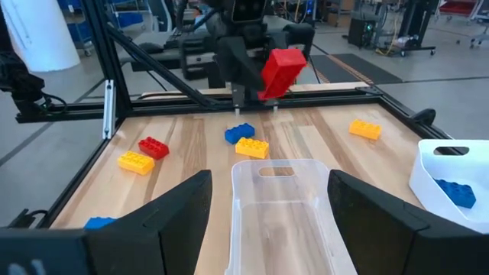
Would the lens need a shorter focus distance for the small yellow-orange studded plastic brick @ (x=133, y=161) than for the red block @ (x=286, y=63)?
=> no
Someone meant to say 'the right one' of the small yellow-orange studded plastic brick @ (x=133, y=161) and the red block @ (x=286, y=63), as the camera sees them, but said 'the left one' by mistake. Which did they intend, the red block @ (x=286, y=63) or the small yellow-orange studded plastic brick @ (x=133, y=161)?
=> the red block
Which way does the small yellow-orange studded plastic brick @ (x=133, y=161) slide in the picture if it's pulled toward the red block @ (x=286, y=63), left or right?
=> right
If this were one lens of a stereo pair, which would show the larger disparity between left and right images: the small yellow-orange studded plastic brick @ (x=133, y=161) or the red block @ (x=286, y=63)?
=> the red block
